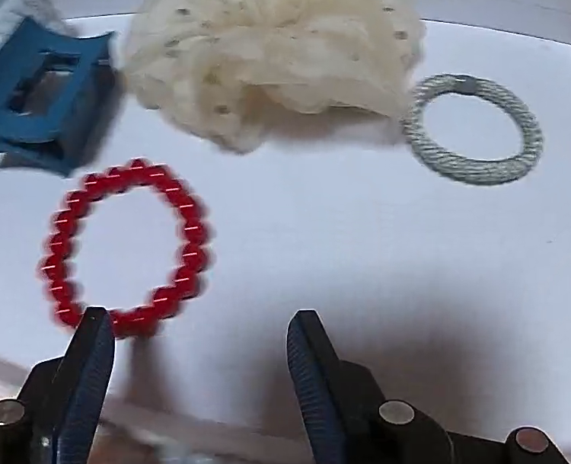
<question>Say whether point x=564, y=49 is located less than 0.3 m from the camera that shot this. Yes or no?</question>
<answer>yes</answer>
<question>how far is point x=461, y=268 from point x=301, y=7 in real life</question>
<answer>About 0.113 m, straight-line.</answer>
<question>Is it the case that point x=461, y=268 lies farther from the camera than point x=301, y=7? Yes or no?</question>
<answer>no</answer>
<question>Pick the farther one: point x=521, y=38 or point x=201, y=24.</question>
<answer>Probably point x=521, y=38.</answer>
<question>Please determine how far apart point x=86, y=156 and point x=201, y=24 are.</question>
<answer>Estimated: 0.072 m.</answer>
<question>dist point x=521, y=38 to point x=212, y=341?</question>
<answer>Roughly 0.211 m.</answer>
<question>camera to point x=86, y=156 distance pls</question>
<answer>About 0.178 m.</answer>
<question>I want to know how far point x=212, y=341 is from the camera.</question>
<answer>Its depth is about 0.136 m.</answer>
